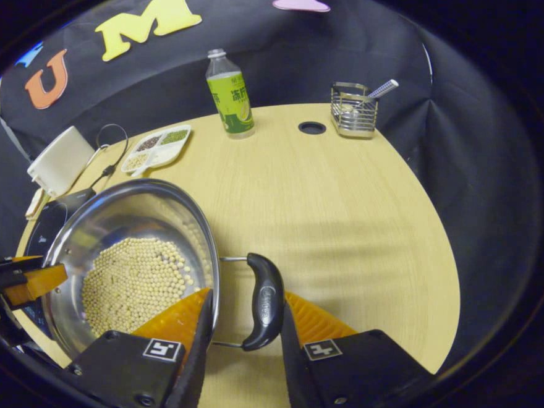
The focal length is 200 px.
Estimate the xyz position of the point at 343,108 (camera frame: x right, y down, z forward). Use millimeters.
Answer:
(139, -200, 311)

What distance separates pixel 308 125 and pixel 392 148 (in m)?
0.179

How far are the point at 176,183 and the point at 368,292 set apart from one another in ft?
1.097

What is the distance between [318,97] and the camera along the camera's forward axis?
554 mm

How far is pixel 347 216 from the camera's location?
0.762ft

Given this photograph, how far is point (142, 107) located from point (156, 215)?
58.3 cm

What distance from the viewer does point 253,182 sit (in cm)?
28.7

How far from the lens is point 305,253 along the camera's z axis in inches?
8.14

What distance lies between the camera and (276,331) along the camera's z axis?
9.7cm

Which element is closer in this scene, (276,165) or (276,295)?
(276,295)

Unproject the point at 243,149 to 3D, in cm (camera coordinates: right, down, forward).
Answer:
(-5.0, -11.5, 34.8)

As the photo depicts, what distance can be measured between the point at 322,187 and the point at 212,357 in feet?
0.885

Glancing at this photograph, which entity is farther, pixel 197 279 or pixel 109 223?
pixel 109 223

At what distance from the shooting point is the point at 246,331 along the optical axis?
0.505 ft

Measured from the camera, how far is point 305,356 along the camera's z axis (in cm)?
5.7

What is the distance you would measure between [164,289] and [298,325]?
0.154m

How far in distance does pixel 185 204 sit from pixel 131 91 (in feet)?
2.095

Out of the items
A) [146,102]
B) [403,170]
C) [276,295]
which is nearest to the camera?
[276,295]

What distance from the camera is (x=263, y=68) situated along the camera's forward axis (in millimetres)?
465

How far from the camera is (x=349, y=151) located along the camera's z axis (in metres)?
0.315

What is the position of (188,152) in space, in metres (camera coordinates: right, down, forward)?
(-0.167, -0.124, 0.368)

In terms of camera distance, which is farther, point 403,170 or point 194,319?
point 403,170

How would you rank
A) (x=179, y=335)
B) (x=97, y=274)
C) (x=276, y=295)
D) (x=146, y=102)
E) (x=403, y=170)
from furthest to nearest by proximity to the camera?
(x=146, y=102) → (x=403, y=170) → (x=97, y=274) → (x=276, y=295) → (x=179, y=335)
